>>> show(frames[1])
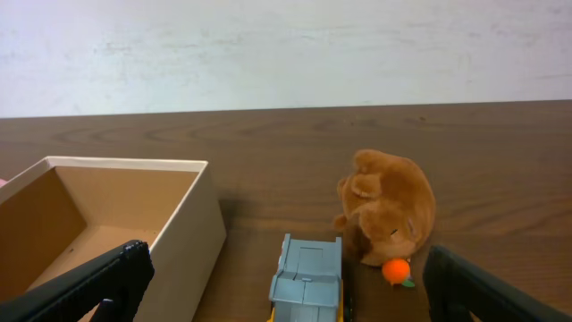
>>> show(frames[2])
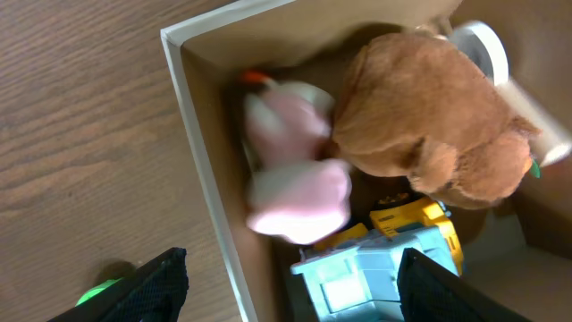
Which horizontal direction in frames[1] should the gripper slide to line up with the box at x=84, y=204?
left
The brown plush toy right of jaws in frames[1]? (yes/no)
yes
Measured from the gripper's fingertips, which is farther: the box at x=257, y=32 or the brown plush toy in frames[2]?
the box
